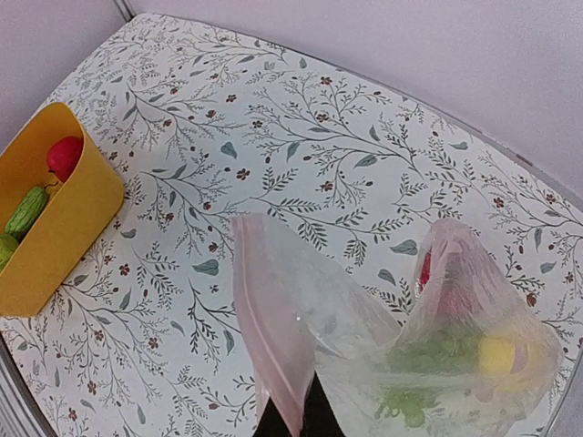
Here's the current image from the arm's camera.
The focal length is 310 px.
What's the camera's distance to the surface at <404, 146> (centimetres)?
Approx. 37.7 centimetres.

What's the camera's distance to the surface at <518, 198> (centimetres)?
Approx. 32.9 centimetres.

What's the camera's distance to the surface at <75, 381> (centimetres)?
Approx. 30.6 centimetres.

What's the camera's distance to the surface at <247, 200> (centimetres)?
Approx. 37.4 centimetres.

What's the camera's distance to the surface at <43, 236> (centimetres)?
Approx. 28.4 centimetres.

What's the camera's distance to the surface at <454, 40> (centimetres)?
Approx. 30.3 centimetres.

